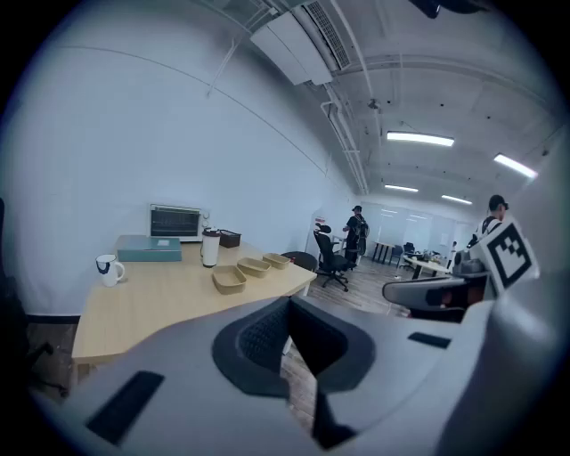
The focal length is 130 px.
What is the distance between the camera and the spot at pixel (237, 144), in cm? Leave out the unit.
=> 118.8
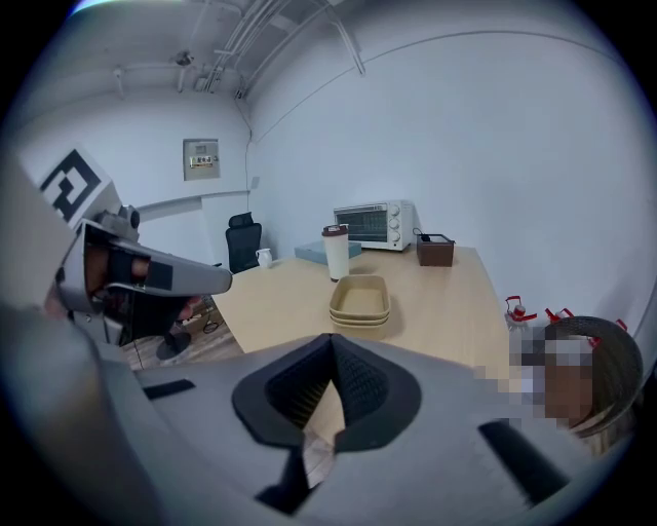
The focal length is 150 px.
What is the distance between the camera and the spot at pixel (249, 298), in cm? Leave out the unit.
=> 47.6
